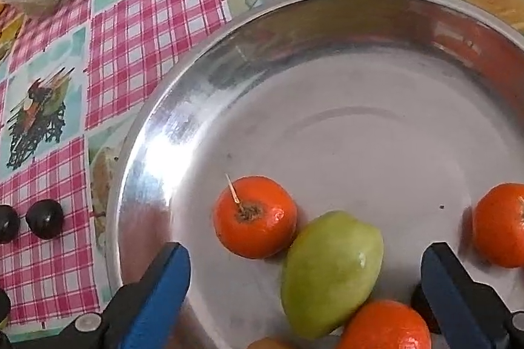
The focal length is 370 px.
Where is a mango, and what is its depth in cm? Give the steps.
Pixel: (333, 262)
Edges: (287, 256), (368, 296)
Size in the image = √((368 − 287)² + (296 − 256)²) = 90 px
Physical size ≈ 3.5 cm
Distance = focal length × physical size / size in the image = 370 × 3.5 / 90 = 14.4 cm
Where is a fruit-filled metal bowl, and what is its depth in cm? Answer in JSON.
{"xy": [387, 104], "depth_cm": 18.7}
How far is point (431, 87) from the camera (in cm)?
18.3
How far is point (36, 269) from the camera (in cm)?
19.9
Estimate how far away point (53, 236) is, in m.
0.20
